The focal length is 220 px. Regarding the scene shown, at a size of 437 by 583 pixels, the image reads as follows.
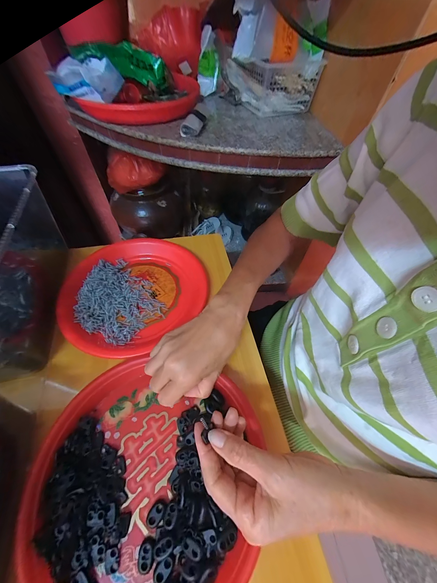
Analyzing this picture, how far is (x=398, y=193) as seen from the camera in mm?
185

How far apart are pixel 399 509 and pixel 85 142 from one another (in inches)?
40.93

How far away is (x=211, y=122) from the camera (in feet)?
1.974

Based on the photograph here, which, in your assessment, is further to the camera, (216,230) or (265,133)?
(216,230)

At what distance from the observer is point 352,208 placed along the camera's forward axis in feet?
0.864

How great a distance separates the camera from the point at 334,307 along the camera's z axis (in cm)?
24.3

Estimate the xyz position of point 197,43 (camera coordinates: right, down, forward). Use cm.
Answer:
(-6.9, -82.2, 71.9)

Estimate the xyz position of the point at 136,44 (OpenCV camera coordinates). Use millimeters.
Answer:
(-204, -612, 538)

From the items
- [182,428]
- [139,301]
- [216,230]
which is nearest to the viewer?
[182,428]

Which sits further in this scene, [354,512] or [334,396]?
[334,396]

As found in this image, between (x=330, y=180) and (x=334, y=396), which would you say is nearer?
(x=334, y=396)

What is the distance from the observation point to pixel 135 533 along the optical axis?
218 mm

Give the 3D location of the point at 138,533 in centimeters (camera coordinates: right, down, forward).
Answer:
(-8.1, 24.3, 21.8)

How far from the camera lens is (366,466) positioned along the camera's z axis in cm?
25.6

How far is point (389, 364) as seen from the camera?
174 millimetres

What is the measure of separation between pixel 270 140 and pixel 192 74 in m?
0.442

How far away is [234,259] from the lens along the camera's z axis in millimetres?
987

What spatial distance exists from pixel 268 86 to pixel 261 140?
174 millimetres

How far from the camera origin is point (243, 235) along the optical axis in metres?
0.992

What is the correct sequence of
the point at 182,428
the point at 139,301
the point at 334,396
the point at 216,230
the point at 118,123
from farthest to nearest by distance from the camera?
the point at 216,230 → the point at 118,123 → the point at 139,301 → the point at 182,428 → the point at 334,396

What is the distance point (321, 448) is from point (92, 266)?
0.443 m

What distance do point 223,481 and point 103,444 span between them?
0.159 meters

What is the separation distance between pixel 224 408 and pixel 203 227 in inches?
35.66
